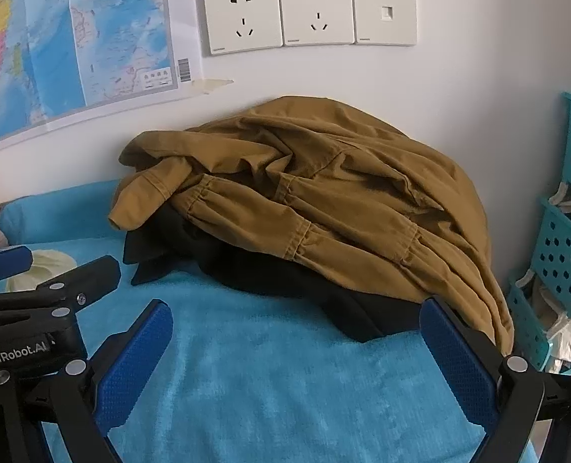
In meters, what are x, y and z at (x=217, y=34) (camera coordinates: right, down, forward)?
(-0.083, -0.230, 0.300)

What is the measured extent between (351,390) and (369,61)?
0.377 meters

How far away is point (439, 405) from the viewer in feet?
0.559

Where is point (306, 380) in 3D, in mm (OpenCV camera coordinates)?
(14, 108, 203)

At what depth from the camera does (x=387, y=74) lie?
362mm

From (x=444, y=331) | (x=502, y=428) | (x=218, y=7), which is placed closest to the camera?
(x=502, y=428)

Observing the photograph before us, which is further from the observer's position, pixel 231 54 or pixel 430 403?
pixel 231 54

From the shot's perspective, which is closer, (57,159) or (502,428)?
(502,428)

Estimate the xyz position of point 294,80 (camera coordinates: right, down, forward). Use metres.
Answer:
(0.010, -0.190, 0.355)

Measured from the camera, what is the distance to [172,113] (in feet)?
1.166

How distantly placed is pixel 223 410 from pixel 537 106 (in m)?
0.635

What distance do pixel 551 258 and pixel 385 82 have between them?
49.4 centimetres

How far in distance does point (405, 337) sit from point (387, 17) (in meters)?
0.367

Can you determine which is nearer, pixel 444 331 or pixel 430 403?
pixel 444 331

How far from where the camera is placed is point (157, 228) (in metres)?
0.284

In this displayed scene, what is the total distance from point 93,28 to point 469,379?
0.457 m

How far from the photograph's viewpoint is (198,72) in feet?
1.084

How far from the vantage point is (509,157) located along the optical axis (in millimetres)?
434

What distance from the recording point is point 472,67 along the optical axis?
1.151 feet

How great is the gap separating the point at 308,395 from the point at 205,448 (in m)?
0.082

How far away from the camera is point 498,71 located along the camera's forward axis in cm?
35.2

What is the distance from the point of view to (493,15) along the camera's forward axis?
30.1 centimetres

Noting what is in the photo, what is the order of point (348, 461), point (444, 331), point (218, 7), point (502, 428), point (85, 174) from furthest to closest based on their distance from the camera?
point (85, 174) → point (218, 7) → point (348, 461) → point (444, 331) → point (502, 428)
